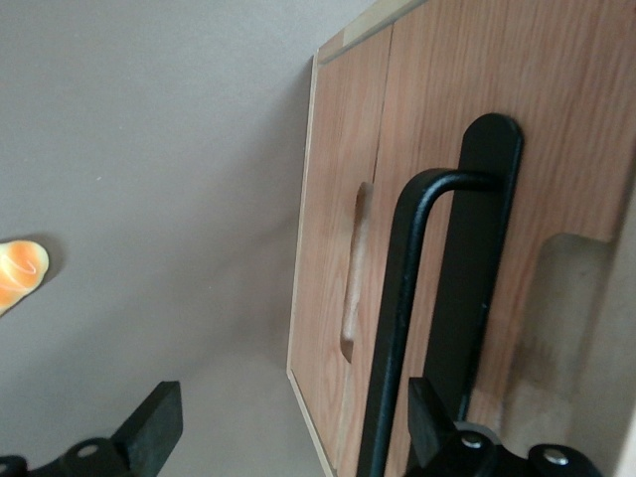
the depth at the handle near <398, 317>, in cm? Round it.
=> 14
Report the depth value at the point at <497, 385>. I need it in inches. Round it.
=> 6
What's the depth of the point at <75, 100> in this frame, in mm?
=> 311
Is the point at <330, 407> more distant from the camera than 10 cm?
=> Yes
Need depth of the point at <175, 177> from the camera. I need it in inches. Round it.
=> 14
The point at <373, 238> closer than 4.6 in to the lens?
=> No
